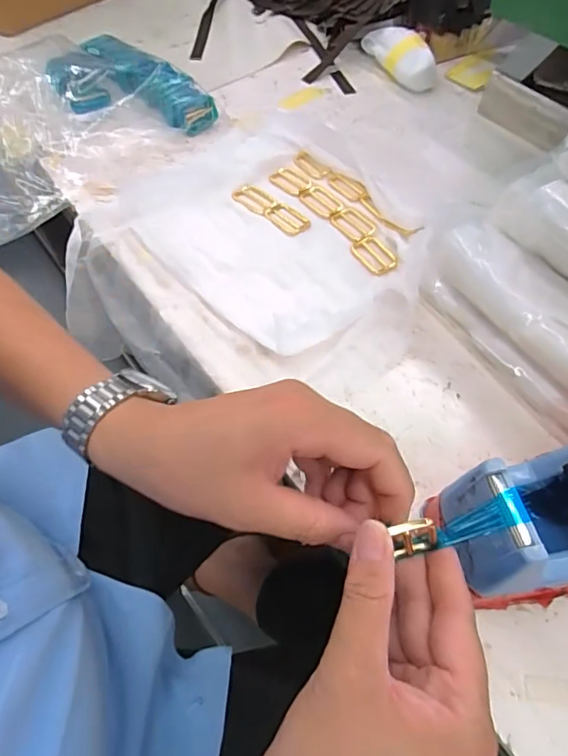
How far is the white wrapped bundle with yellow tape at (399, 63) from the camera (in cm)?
64.1
